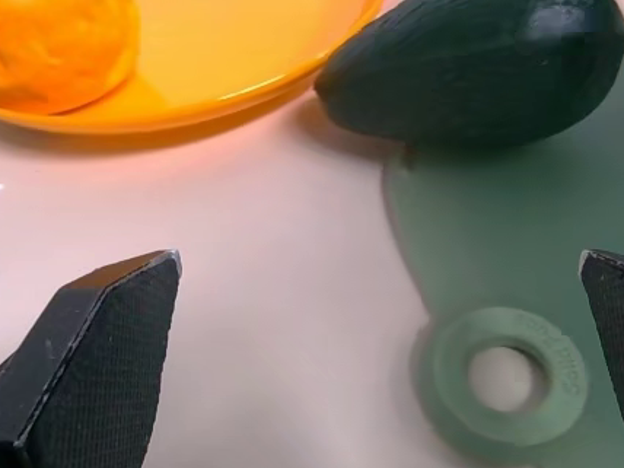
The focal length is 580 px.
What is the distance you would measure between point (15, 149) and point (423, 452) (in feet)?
0.597

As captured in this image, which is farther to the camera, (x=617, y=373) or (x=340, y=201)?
(x=340, y=201)

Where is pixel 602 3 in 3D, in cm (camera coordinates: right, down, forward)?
(7.9, -6.3, 15.1)

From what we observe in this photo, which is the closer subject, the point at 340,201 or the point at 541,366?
the point at 541,366

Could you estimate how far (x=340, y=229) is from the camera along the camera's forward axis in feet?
0.575

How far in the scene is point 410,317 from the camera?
15.1cm

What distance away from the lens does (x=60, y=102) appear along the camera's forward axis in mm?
207

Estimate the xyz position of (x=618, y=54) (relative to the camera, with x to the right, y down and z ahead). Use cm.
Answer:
(8.6, -5.0, 15.7)

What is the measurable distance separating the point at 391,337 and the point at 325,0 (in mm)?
178

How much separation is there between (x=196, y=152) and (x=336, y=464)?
0.401 ft

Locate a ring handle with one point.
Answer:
(508, 381)

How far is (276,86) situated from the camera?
202mm

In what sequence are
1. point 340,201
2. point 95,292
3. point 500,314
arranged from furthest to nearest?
point 340,201 → point 500,314 → point 95,292

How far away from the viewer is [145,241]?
0.593 ft

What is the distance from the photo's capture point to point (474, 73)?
15.5 centimetres

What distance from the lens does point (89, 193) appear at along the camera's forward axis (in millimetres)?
198

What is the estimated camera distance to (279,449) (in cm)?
13.2

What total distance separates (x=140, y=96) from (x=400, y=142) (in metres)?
0.102
